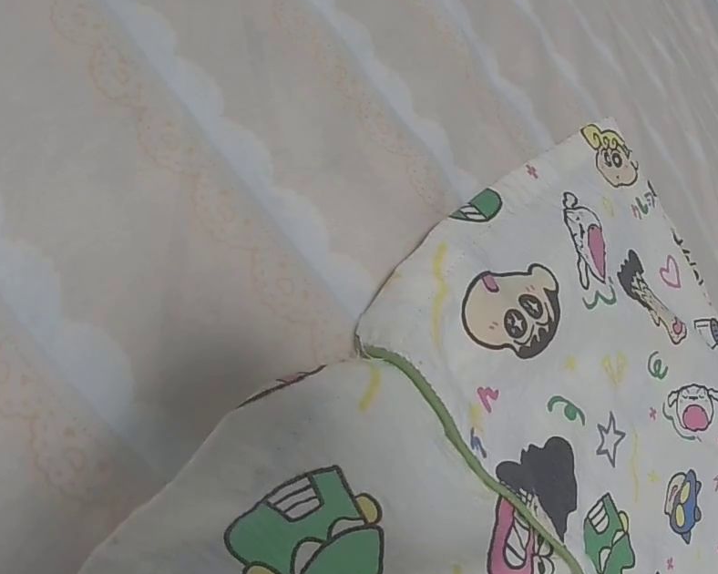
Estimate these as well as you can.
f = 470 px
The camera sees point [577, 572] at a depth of 0.16 metres.
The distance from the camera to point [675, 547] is 0.20 metres.
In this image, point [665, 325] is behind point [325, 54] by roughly 0.05 metres.
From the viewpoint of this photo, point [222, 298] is 0.14 metres away.
